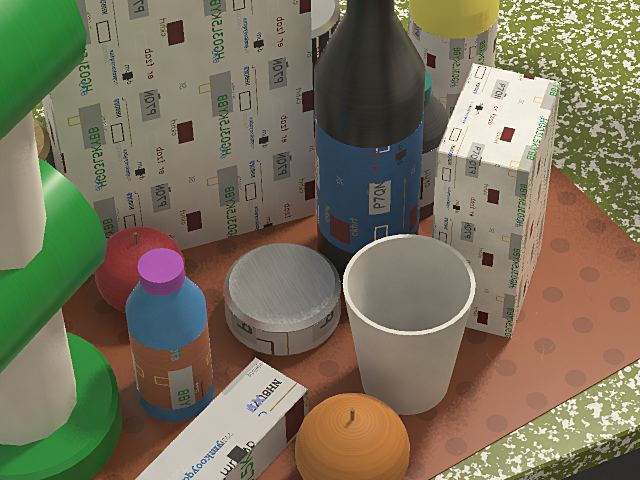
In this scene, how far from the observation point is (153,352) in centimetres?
116.6

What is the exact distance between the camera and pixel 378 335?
114.7 centimetres

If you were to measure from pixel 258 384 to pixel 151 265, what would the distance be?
120 mm

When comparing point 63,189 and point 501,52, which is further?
point 501,52

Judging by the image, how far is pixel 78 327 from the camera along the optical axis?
4.202 feet

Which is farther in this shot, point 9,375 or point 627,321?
point 627,321

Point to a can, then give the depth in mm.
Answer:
(282, 299), 1250 mm

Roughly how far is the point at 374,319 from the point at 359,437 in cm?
12.7

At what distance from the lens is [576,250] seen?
52.15 inches

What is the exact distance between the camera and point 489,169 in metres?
1.15

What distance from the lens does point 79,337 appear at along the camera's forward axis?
1233 millimetres

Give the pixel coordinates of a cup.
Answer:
(410, 302)

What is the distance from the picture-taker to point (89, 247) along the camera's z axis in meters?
1.09

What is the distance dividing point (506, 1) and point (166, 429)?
52.9 cm

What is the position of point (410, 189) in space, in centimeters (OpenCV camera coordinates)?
(6.4, -3.6, 123.9)

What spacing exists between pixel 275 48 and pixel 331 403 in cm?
25.2

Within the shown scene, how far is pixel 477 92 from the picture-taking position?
3.902 feet

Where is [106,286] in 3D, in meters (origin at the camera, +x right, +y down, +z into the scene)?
(-0.153, 0.033, 1.254)
